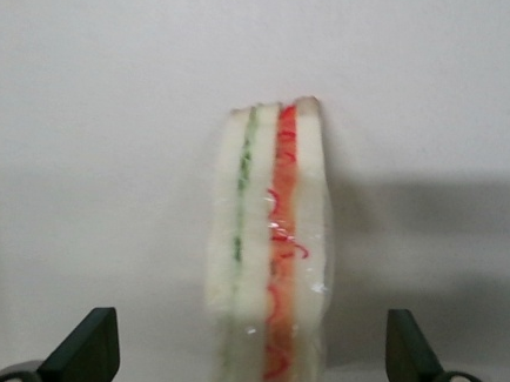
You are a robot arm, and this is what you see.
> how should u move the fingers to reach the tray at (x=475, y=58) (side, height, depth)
Right 10.5 centimetres, up 9.6 centimetres, forward 7.9 centimetres
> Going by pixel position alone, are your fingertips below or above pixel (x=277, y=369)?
Above
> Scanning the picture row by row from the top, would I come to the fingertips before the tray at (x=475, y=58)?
No
